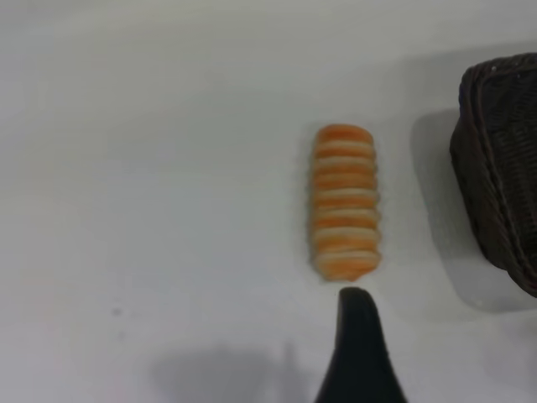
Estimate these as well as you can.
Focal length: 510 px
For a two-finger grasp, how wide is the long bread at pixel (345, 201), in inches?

My estimate is 2.4 inches.

